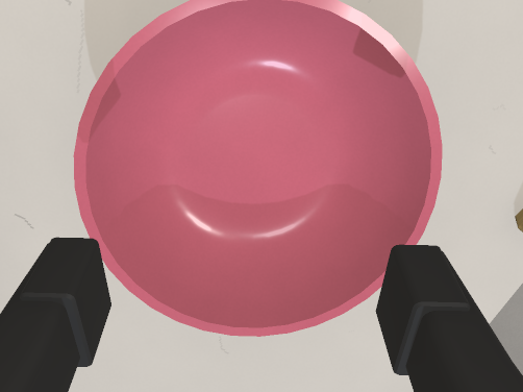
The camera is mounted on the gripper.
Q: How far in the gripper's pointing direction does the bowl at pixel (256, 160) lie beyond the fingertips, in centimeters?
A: 4.9 cm
